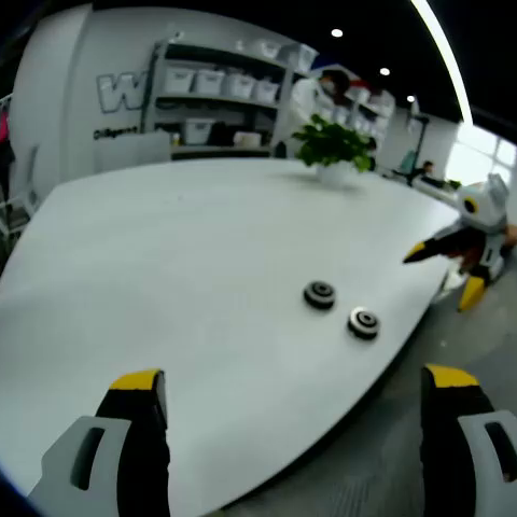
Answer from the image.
To grasp the small round metal wheel near (320, 295), the gripper must open about 4.1 centimetres.
